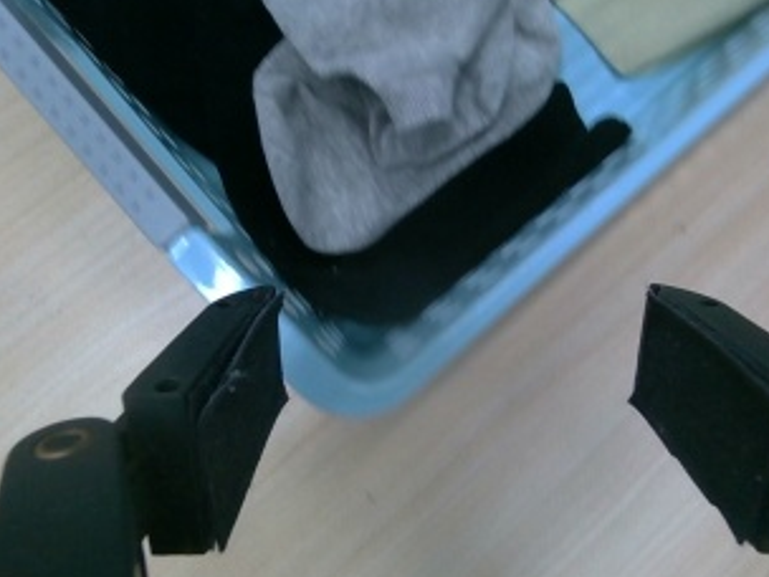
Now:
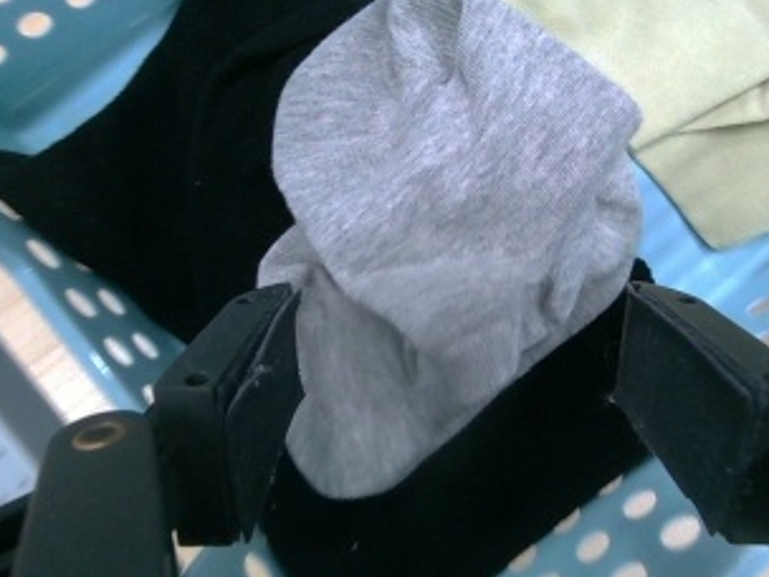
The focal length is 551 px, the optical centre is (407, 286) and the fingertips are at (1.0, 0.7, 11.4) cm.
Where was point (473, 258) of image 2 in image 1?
[416, 51]
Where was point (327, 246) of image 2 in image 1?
[305, 42]
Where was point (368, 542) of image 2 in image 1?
[346, 271]
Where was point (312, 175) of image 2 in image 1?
out of view
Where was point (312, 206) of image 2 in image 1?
[292, 18]
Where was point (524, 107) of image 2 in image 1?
out of view
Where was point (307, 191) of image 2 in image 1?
[288, 8]
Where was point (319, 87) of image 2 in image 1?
out of view
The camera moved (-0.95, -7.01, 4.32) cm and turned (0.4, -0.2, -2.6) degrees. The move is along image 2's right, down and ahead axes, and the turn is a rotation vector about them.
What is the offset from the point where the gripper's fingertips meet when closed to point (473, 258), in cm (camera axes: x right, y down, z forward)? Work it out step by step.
In image 1: (416, 51)
Lens distortion: small
Without the rotation = (416, 51) rotated by (-0.4, 0.2, 2.6) degrees = (428, 56)
Disparity in y = 56 − 258 = -202 px
Pixels from centre = 56 − 286 = -230 px
Depth = (focal length × move down − pixels from centre × move ahead) / disparity = (551 × (-7.01) − (-230) × 4.32) / (-202) = (-3862.51 − (-993.6)) / (-202) = -2868.91 / (-202) = 14.2 cm
Right of the camera = (x − centre x) × depth / focal length = (473 − 407) × 14.2 / 551 = 1.7 cm
Down from the camera = (y − centre y) × depth / focal length = (258 − 286) × 14.2 / 551 = -0.7 cm
From the fingertips = (right, down, depth) − fingertips = (1.7, -0.7, 14.2) − (1.0, 0.7, 11.4) = (0.7, -1.4, 2.8) cm
Between the fingers? no
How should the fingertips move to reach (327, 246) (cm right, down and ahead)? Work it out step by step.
In image 1: (305, 42)
Lens distortion: small
Without the rotation = (305, 42) rotated by (-0.4, 0.2, 2.6) degrees = (318, 42)
Disparity in y = 42 − 246 = -204 px
Pixels from centre = 42 − 286 = -244 px
Depth = (focal length × move down − pixels from centre × move ahead) / disparity = (551 × (-7.01) − (-244) × 4.32) / (-204) = (-3862.51 − (-1054.08)) / (-204) = -2808.43 / (-204) = 13.8 cm
Right of the camera = (x − centre x) × depth / focal length = (327 − 407) × 13.8 / 551 = -2.0 cm
Down from the camera = (y − centre y) × depth / focal length = (246 − 286) × 13.8 / 551 = -1.0 cm
From the fingertips = (right, down, depth) − fingertips = (-2.0, -1.0, 13.8) − (1.0, 0.7, 11.4) = (-3.0, -1.7, 2.4) cm
Between the fingers? no
